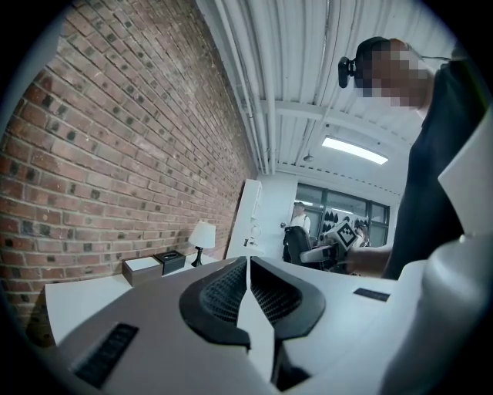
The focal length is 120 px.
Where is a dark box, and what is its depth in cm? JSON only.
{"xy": [173, 261], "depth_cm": 63.6}
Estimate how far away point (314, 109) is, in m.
1.294
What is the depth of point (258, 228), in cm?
218.9
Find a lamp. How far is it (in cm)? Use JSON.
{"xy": [202, 238], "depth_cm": 82.4}
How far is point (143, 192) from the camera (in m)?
0.512
